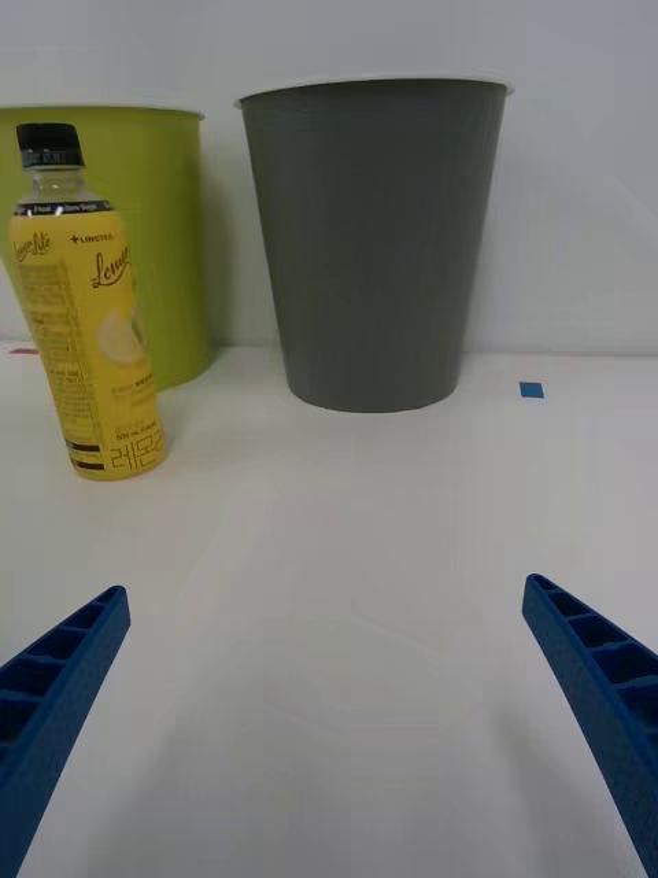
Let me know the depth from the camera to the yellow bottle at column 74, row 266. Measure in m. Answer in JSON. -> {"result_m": 0.292}
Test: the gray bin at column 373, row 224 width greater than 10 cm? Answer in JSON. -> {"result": true}
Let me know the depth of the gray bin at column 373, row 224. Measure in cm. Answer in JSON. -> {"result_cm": 37.4}
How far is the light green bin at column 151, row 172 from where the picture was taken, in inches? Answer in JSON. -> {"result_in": 16.6}
